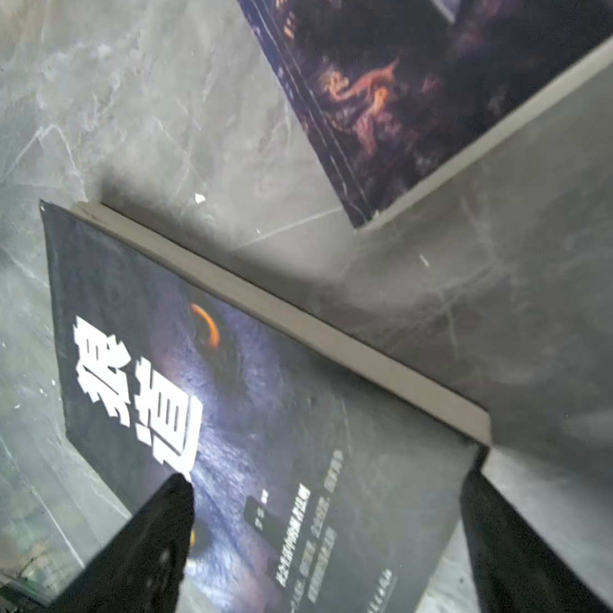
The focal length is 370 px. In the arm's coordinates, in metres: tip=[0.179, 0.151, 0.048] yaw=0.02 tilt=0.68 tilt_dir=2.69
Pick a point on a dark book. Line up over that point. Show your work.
Dark book: pixel (325, 471)
Spot straight below the gripper: (364, 441)
Offset right in the picture ≈ -0.014 m
Offset up in the picture ≈ -0.016 m
Picture right, in the arm's axes = (cos(yaw), sin(yaw)) = (cos(0.02), sin(0.02)) = (1.000, 0.020)
Picture up, in the arm's axes = (-sin(yaw), cos(yaw)) = (-0.020, 1.000)
Move = offset right * picture right + offset up * picture up = -0.014 * (1.000, 0.020) + (-0.016) * (-0.020, 1.000) = (-0.014, -0.016) m
New position = tip + move = (0.179, 0.151) + (-0.014, -0.016) = (0.165, 0.135) m
Length of the move = sqrt((-0.014)^2 + (-0.016)^2) = 0.021 m
Lined up before moving (within 0.02 m)? 0.021 >= 0.02, so no
